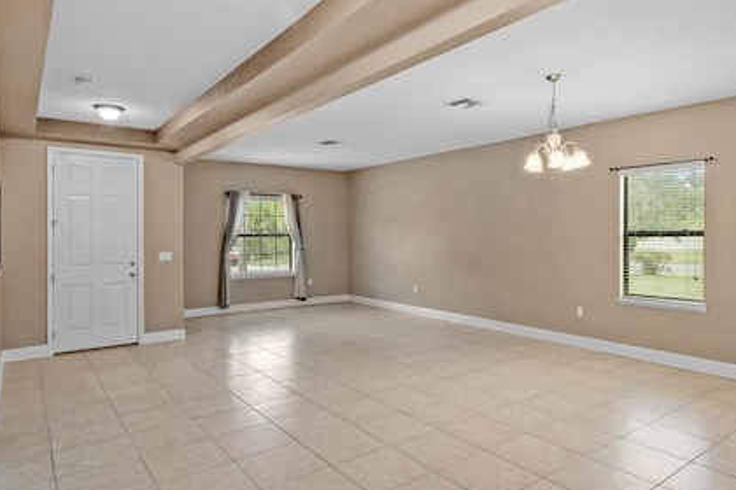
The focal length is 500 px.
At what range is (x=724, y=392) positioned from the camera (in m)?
4.02

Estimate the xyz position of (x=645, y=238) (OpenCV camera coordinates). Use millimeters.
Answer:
(2959, -60, 5130)

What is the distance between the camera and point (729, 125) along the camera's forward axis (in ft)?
14.5

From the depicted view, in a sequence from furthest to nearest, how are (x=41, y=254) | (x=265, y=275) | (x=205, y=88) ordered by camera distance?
(x=265, y=275)
(x=41, y=254)
(x=205, y=88)

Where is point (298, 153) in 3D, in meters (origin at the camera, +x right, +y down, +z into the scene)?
(-1.01, -1.37, 7.62)

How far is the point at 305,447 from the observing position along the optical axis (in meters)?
3.21

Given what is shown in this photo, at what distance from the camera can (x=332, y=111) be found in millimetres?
5048

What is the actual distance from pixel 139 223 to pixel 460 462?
502cm

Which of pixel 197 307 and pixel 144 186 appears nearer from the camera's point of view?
pixel 144 186

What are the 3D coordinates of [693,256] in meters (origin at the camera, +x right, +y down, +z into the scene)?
(3.22, 0.12, 4.73)

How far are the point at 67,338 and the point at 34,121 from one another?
240 centimetres

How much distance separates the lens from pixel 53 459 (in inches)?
123

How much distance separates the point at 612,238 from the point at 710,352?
148 cm

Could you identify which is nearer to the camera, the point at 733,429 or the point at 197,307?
the point at 733,429

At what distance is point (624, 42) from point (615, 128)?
233cm

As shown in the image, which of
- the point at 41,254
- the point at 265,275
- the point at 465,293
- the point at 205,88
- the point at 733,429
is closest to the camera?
the point at 733,429

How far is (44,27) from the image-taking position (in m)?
2.92

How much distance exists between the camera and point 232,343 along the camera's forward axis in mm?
6272

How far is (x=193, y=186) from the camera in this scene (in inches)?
325

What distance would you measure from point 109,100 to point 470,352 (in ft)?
14.6

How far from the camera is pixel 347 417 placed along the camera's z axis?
12.1 feet

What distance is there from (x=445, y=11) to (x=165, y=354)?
15.9 ft
